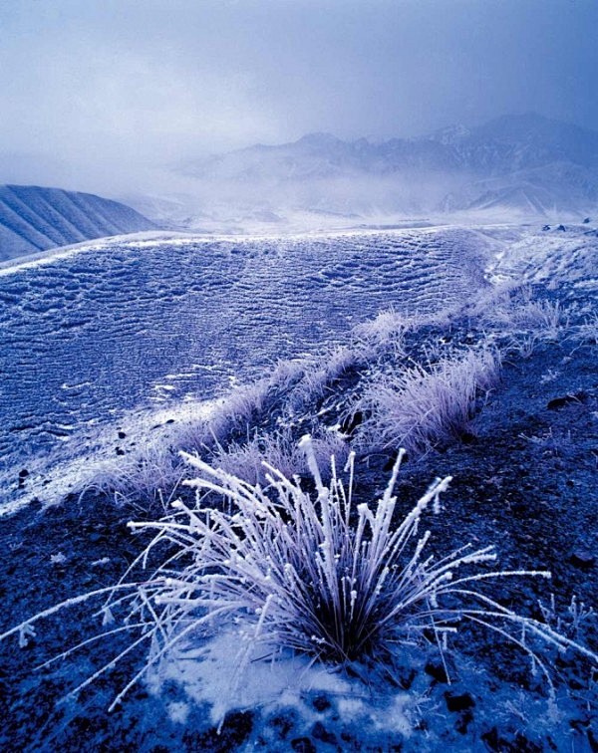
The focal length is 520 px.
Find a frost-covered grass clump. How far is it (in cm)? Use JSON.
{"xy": [426, 401], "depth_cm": 228.2}
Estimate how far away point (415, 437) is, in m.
2.205
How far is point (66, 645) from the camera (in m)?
1.260
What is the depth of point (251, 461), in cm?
216.6
